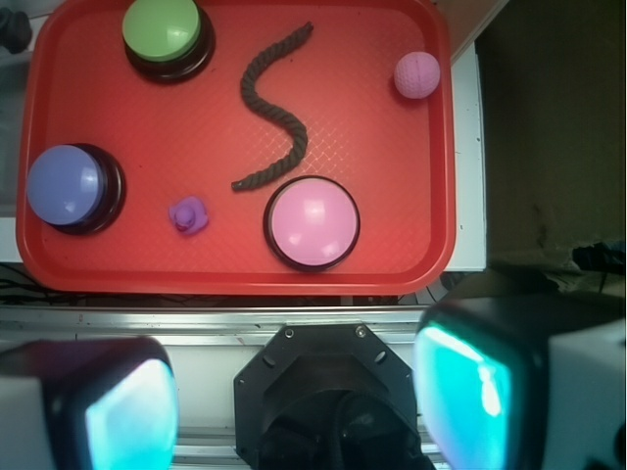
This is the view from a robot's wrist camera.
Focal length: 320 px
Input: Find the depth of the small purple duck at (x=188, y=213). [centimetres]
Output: 27.9 centimetres.
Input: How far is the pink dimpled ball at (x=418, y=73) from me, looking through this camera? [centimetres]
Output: 27.4 centimetres.
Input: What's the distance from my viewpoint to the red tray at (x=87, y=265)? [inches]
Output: 11.4 inches.
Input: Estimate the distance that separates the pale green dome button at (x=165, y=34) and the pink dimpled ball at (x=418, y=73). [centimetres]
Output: 22.3 centimetres.
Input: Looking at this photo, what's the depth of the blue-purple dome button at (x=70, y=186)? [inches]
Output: 10.5 inches.
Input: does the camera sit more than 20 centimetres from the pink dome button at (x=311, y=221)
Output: Yes.
